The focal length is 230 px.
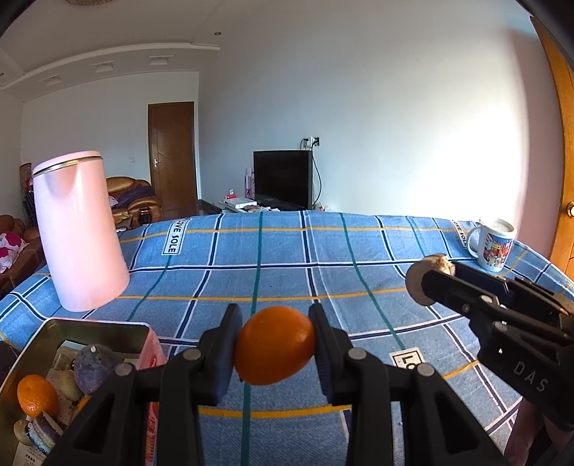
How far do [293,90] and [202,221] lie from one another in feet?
6.014

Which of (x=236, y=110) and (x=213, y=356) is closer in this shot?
(x=213, y=356)

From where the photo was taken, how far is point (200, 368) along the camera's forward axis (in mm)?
67

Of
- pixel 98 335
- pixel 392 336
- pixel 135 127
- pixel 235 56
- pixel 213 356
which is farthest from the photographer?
pixel 135 127

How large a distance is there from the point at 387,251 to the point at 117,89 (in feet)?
15.067

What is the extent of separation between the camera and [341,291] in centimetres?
30.3

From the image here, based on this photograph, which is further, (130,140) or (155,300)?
(130,140)

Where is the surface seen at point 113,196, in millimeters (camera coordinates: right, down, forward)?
(-2541, -605, 2709)

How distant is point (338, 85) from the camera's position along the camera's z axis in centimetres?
139.3

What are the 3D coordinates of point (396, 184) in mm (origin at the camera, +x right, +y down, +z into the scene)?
(658, -299, 1274)

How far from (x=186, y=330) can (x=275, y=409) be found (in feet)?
0.432

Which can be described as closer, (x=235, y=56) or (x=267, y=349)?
(x=267, y=349)

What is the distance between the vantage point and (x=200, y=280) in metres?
0.320

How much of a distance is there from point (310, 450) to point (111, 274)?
326 mm

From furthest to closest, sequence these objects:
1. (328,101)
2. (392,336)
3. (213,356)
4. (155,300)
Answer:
1. (328,101)
2. (155,300)
3. (392,336)
4. (213,356)

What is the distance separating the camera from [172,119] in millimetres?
3514

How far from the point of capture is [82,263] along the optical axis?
0.218m

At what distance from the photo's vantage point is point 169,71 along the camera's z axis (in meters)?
3.115

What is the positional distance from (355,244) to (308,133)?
1588mm

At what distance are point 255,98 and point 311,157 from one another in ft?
4.144

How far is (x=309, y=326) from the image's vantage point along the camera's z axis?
0.095m

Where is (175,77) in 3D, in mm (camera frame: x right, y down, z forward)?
(-1986, -2949, 3242)

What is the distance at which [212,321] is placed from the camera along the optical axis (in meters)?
0.237
